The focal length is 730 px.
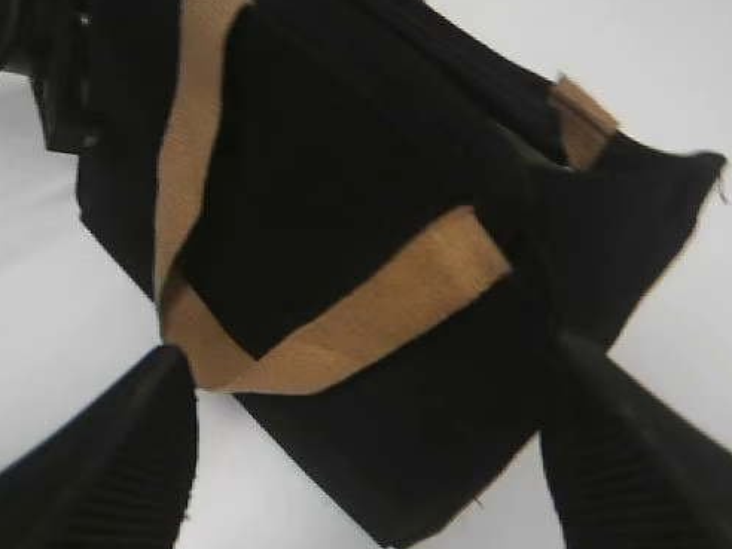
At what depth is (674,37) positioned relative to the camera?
0.482 m

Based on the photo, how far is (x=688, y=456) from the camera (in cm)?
8.4

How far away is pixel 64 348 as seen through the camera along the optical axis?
357mm

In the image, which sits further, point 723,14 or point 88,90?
point 723,14

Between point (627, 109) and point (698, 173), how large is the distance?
0.969ft

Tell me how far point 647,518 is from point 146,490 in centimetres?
6.3

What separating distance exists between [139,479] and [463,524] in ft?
0.884

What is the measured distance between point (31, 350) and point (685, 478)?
33.8 cm

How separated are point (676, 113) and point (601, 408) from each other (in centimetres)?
41.0

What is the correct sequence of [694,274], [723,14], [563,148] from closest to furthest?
[563,148]
[694,274]
[723,14]

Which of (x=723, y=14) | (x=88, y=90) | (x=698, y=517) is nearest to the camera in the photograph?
(x=698, y=517)

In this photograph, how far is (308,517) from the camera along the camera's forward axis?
335 millimetres

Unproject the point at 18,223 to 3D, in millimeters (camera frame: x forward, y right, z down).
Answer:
(382, -179, -26)

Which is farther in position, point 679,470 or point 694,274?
point 694,274

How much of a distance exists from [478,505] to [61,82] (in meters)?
0.266

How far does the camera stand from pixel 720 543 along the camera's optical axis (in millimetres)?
67

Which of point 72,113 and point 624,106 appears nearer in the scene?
point 72,113

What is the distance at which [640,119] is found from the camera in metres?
0.449

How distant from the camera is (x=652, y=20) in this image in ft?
1.598

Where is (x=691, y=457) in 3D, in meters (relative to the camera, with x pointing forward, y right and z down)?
(0.083, 0.037, 0.021)

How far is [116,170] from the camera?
33.5 cm

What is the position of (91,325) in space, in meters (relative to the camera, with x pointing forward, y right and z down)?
(0.363, -0.134, 0.025)

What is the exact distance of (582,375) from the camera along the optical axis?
0.103 m
